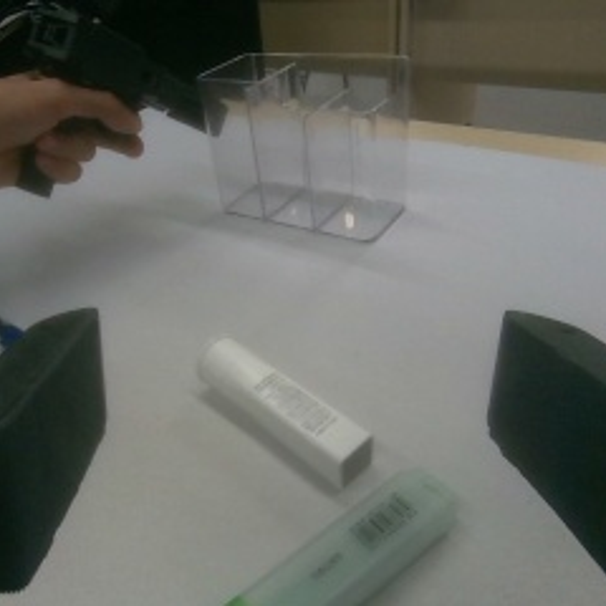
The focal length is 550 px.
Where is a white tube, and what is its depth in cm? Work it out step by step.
Location: (286, 410)
Edges: (267, 431), (301, 387)
Size in pixels = sqrt((301 - 267)^2 + (431 - 387)^2) = 56 px
Actual size: about 2.3 cm
Distance = focal length * actual size / size in pixels = 550 * 2.3 / 56 = 22.6 cm
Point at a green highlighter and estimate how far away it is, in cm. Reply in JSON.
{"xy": [357, 544], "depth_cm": 17.9}
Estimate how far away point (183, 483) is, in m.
0.228
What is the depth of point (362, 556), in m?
0.176
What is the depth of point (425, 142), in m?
0.477
